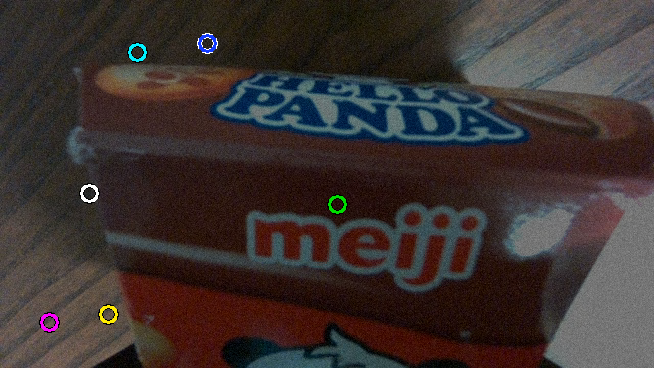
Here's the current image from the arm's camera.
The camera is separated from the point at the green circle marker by four centimetres.
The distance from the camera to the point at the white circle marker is nine centimetres.
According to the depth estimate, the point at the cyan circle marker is seven centimetres from the camera.
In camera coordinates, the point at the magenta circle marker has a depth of eleven centimetres.
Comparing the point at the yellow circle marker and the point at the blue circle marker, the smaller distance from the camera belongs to the point at the blue circle marker.
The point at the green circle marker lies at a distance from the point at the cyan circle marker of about six centimetres.
